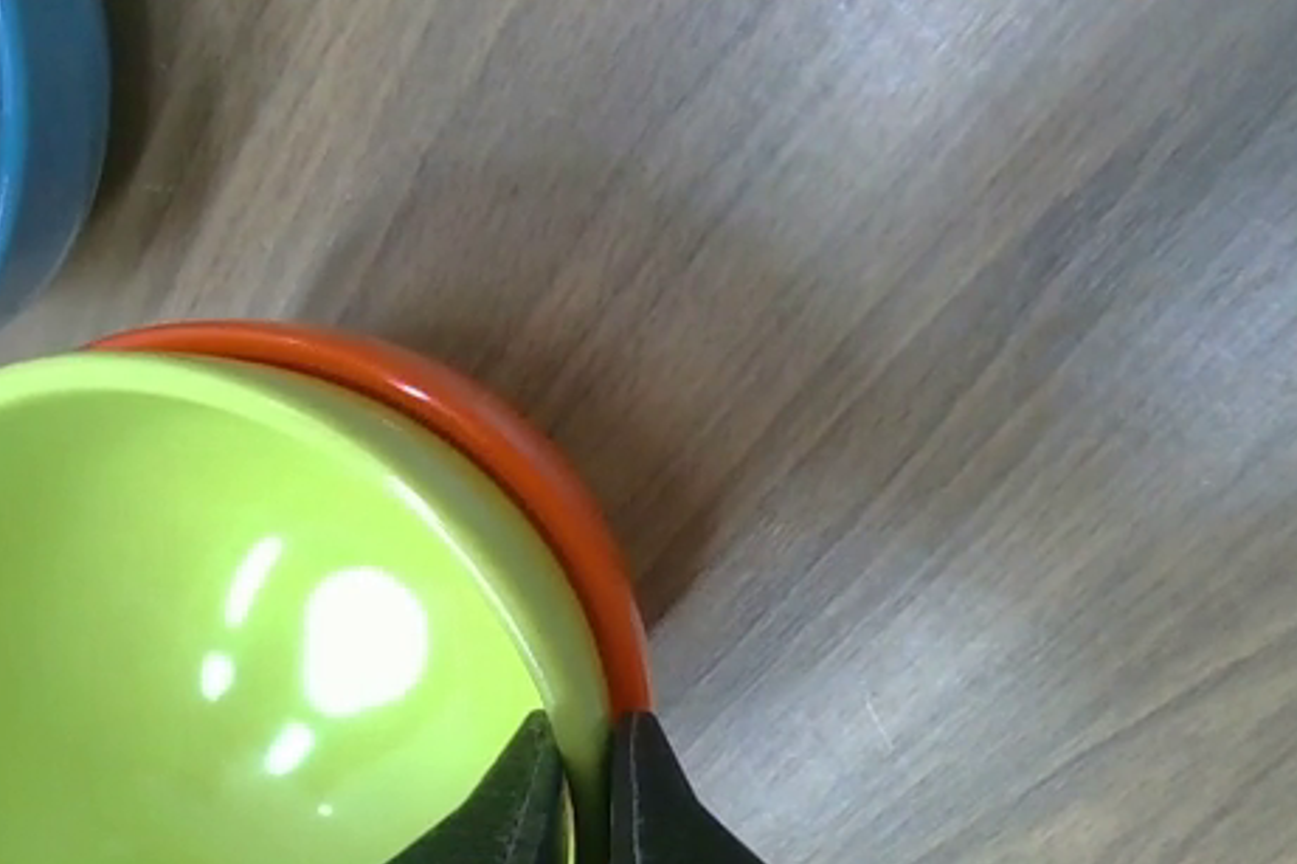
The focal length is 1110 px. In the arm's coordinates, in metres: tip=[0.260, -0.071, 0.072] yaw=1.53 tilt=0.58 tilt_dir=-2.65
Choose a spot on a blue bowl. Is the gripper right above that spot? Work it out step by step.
Blue bowl: pixel (46, 12)
Going straight down, the gripper lands at: (707, 583)
Gap right in the image ≈ -0.089 m
Gap up in the image ≈ 0.093 m
Image right, in the arm's axes = (cos(yaw), sin(yaw)) = (cos(1.53), sin(1.53)) = (0.041, 0.999)
Image up, in the arm's axes = (-sin(yaw), cos(yaw)) = (-0.999, 0.041)
Move = gap right × image right + gap up × image up = -0.089 × (0.041, 0.999) + 0.093 × (-0.999, 0.041) = (-0.097, -0.085) m
Target = tip + move = (0.260, -0.071) + (-0.097, -0.085) = (0.163, -0.156) m
Length of the move = √((-0.097)² + (-0.085)²) = 0.129 m
Lined up (within 0.02 m)? 0.129 ≥ 0.02, so no
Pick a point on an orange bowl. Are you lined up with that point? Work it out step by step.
Orange bowl: pixel (389, 375)
Going straight down, the gripper lands at: (707, 583)
Gap right in the image ≈ -0.026 m
Gap up in the image ≈ 0.048 m
Image right, in the arm's axes = (cos(yaw), sin(yaw)) = (cos(1.53), sin(1.53)) = (0.041, 0.999)
Image up, in the arm's axes = (-sin(yaw), cos(yaw)) = (-0.999, 0.041)
Move = gap right × image right + gap up × image up = -0.026 × (0.041, 0.999) + 0.048 × (-0.999, 0.041) = (-0.049, -0.024) m
Target = tip + move = (0.260, -0.071) + (-0.049, -0.024) = (0.211, -0.095) m
Length of the move = √((-0.049)² + (-0.024)²) = 0.055 m
Lined up (within 0.02 m)? 0.055 ≥ 0.02, so no
